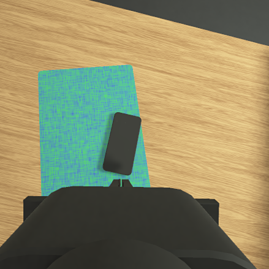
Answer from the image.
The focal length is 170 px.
In camera coordinates, the phone at (x=122, y=144) has a depth of seventeen inches.
The depth at pixel (x=167, y=54) is nineteen inches.
From the lens, pixel (x=138, y=102) is about eighteen inches away.
